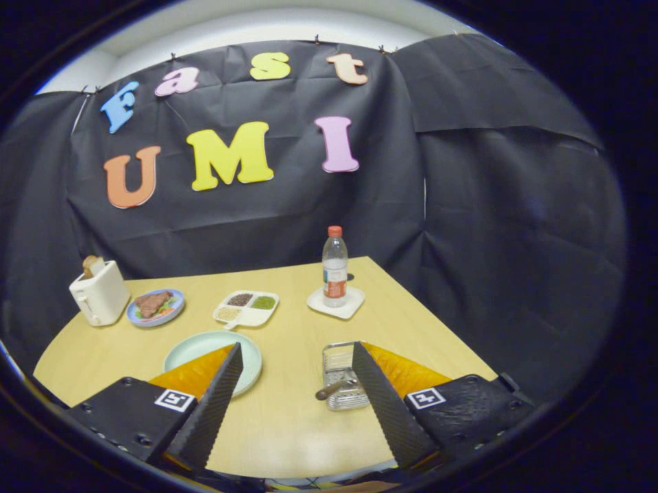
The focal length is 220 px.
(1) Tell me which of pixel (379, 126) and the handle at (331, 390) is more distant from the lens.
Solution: Pixel (379, 126) is further.
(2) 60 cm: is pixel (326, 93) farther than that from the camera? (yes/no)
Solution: Yes.
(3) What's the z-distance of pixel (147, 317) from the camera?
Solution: I'd say 42.0 cm.
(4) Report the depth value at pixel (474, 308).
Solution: 78.8 cm, roughly.
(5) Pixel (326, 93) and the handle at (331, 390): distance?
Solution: 119.7 cm
